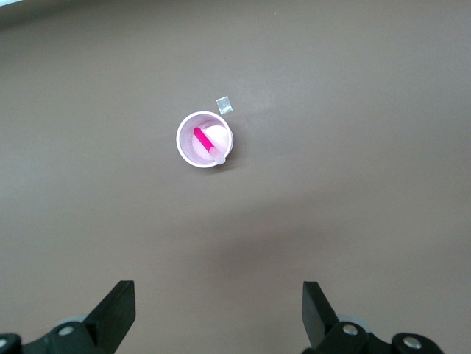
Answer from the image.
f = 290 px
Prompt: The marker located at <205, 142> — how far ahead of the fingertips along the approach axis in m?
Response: 0.356 m

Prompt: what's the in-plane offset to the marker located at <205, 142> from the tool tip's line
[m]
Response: left by 0.048 m / up by 0.098 m

